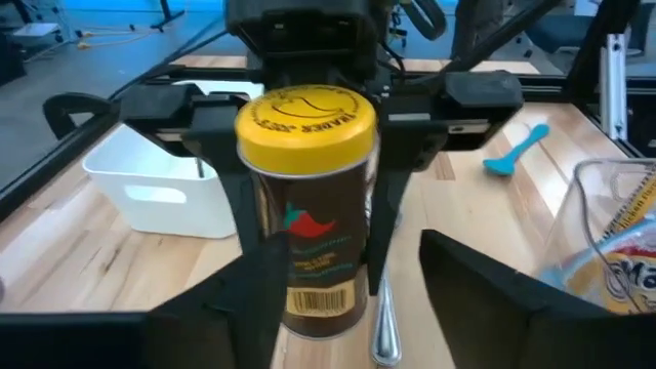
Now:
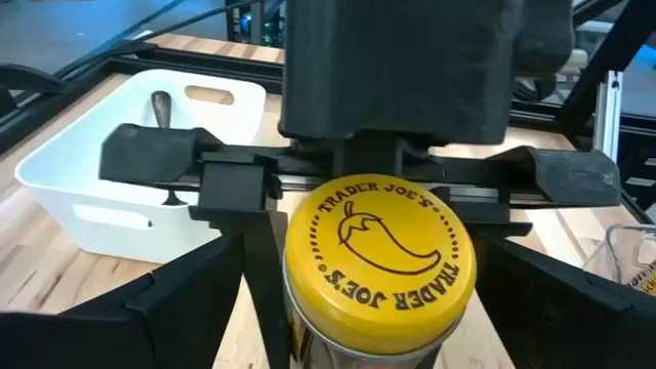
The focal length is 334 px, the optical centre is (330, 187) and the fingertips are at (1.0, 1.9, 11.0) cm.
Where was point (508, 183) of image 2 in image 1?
[438, 109]
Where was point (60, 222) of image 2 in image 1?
[117, 205]
